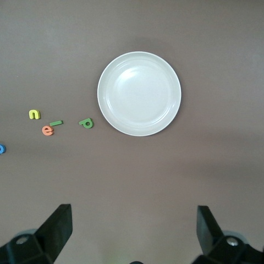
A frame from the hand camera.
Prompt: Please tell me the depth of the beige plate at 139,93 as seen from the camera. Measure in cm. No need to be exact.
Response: About 52 cm.

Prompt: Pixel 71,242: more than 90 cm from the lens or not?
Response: No.

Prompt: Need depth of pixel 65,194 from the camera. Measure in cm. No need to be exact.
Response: About 62 cm.

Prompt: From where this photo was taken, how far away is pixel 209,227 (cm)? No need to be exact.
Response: About 11 cm.

